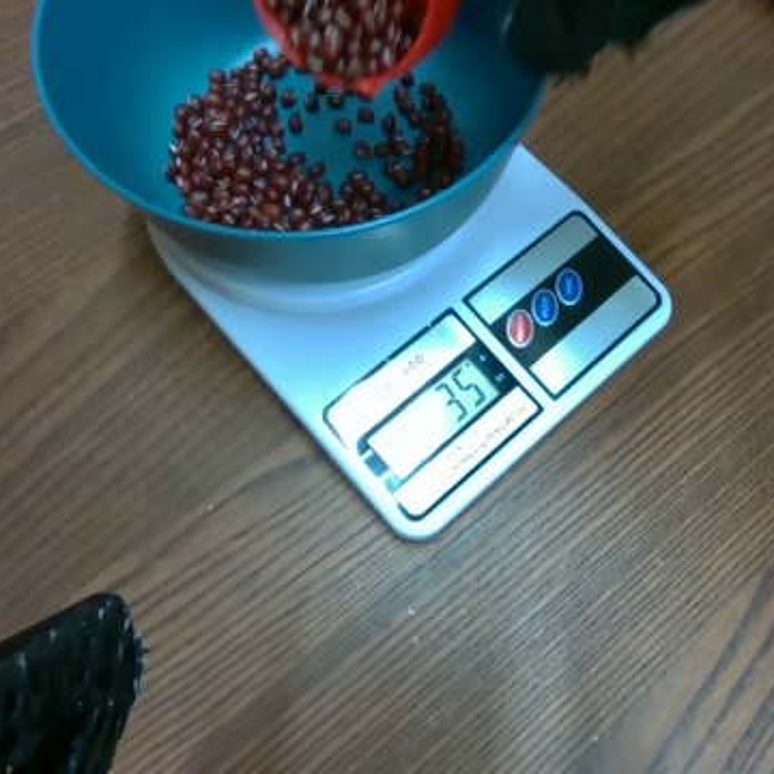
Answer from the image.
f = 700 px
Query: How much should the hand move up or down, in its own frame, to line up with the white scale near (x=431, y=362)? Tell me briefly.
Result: Move 39 mm down.
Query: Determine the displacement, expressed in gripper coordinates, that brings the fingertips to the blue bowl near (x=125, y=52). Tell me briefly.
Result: Move 132 mm left, 71 mm up and 215 mm forward.
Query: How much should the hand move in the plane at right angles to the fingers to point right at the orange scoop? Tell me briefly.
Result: Roughly 15 mm left and 74 mm up.
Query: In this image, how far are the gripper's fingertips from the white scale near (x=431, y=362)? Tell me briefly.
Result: About 186 mm.
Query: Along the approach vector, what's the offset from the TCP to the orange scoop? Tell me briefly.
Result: 157 mm.
